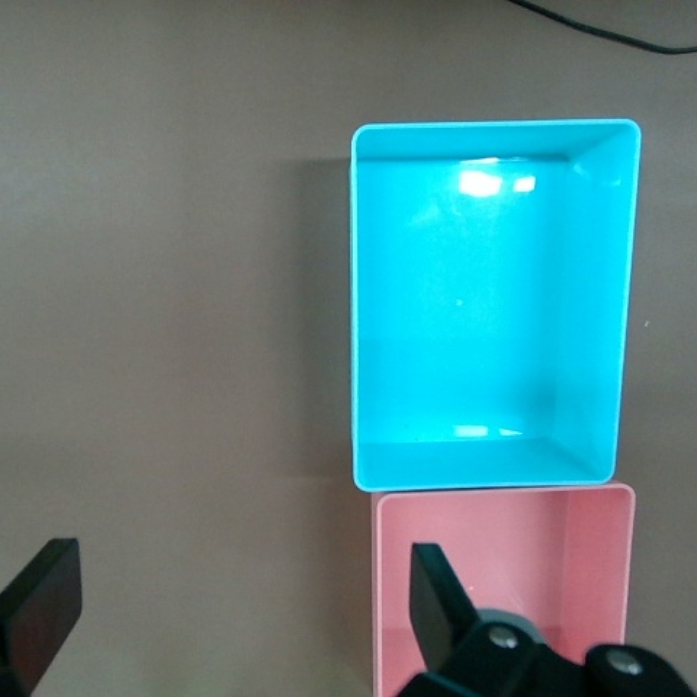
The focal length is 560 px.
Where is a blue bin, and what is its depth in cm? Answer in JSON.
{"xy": [492, 228], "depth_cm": 56.9}
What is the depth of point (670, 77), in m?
0.546
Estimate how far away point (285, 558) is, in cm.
62.7
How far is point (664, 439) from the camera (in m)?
0.606
